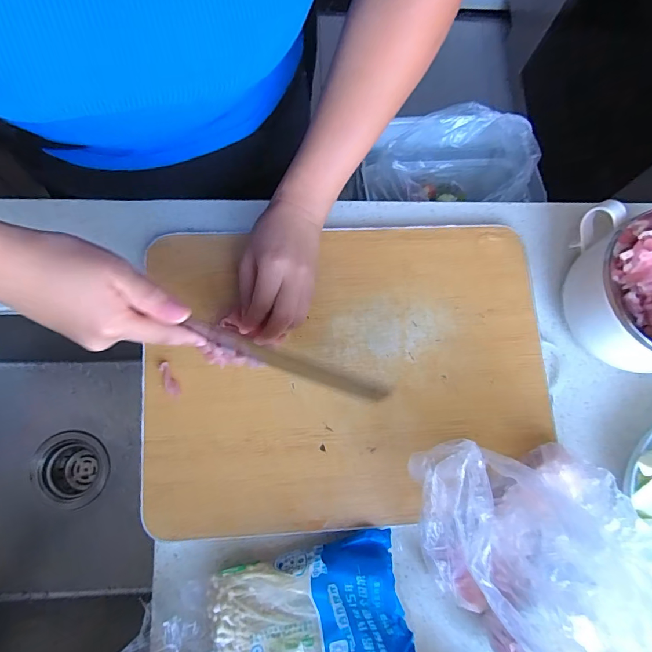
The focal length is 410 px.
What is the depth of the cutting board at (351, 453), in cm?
40.2
